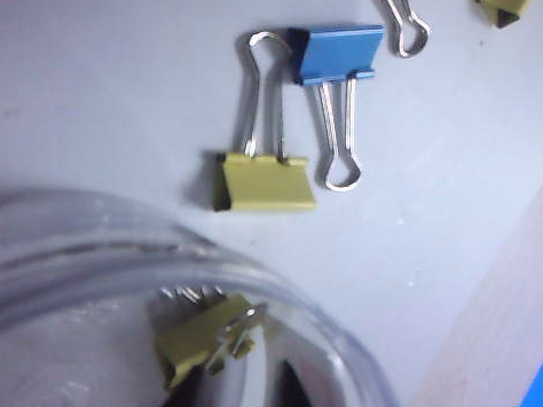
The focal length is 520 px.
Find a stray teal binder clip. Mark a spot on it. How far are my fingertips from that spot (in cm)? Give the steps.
Where the fingertips would meet: pixel (245, 379), depth: about 9.5 cm
Stray teal binder clip: pixel (330, 54), depth: about 14.4 cm
Ahead = object depth - fingertip depth = 14.4 - 9.5 = 4.9 cm
Right of the fingertips: about 1.9 cm
Down from the fingertips: about -7.0 cm
Distance = sqrt(ahead^2 + right^2 + down^2) = sqrt(4.9^2 + 1.9^2 + (-7.0)^2) = 8.8 cm
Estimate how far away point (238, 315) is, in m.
0.142
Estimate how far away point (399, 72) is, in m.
0.167
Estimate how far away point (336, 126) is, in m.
0.156
